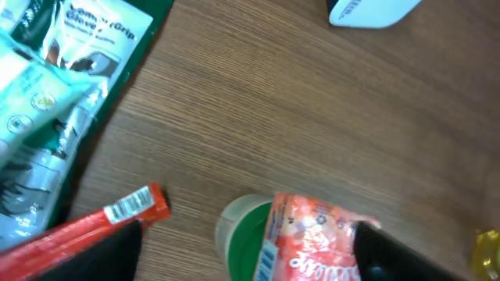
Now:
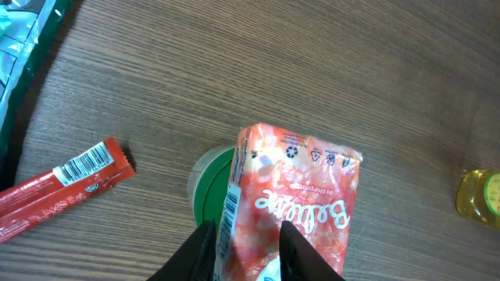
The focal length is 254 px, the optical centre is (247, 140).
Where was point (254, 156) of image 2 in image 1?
[290, 222]
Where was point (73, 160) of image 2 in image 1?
[121, 201]
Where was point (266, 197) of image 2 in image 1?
[299, 257]
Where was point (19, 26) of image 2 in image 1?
[94, 86]
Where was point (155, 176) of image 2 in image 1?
[187, 218]
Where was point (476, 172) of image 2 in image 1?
[489, 234]
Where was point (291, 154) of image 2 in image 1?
[321, 222]
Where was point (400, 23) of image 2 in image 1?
[413, 90]
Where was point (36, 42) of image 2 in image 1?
[105, 98]
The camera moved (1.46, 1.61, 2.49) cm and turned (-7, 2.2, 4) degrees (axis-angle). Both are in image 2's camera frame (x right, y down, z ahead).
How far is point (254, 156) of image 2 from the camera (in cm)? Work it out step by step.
Match in image 1: (290, 222)
Lens distortion: small
Without the rotation = (290, 222) rotated by (7, -2.2, -4) degrees = (283, 186)
Parallax in y = 186 − 156 = 30 px
Pixels from centre = 186 − 140 = 46 px
Depth = (focal length × move down − pixels from centre × move ahead) ÷ parallax = (254 × 1.61 − 46 × 2.49) ÷ 30 = (408.94 − 114.54) ÷ 30 = 294.4 ÷ 30 = 9.8 cm
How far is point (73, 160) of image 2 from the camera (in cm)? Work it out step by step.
Match in image 1: (121, 201)
Lens distortion: small
Without the rotation = (121, 201) rotated by (7, -2.2, -4) degrees = (115, 179)
Parallax in x = 115 − 73 = 42 px
Pixels from centre = 115 − 247 = -132 px
Depth = (focal length × move right − pixels from centre × move ahead) ÷ parallax = (254 × 1.46 − (-132) × 2.49) ÷ 42 = (370.84 − (-328.68)) ÷ 42 = 699.52 ÷ 42 = 16.7 cm
